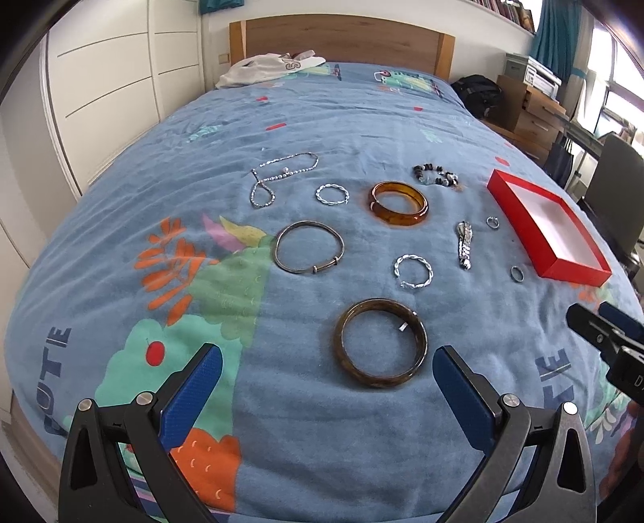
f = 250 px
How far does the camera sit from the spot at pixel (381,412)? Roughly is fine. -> about 15cm
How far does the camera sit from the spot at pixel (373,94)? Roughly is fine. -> about 78cm
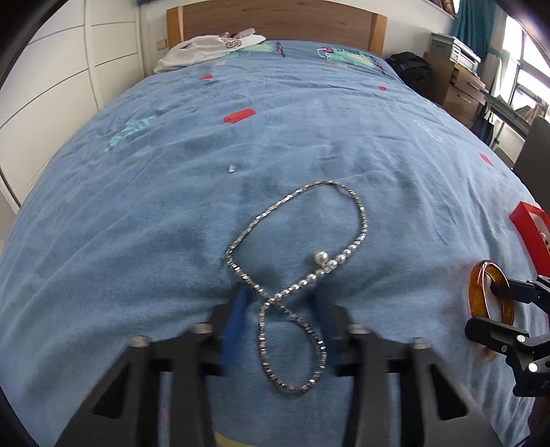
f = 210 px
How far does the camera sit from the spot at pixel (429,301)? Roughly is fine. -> about 11cm
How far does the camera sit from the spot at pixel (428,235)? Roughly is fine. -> about 14cm
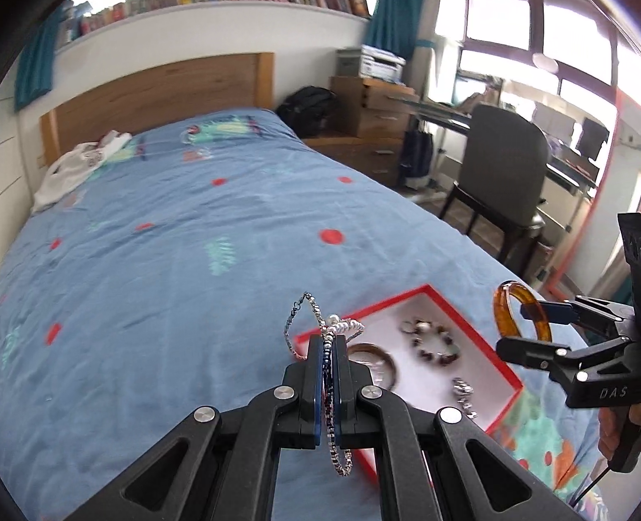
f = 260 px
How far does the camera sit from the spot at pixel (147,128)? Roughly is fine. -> about 109cm
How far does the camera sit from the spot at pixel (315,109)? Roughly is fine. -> about 136cm
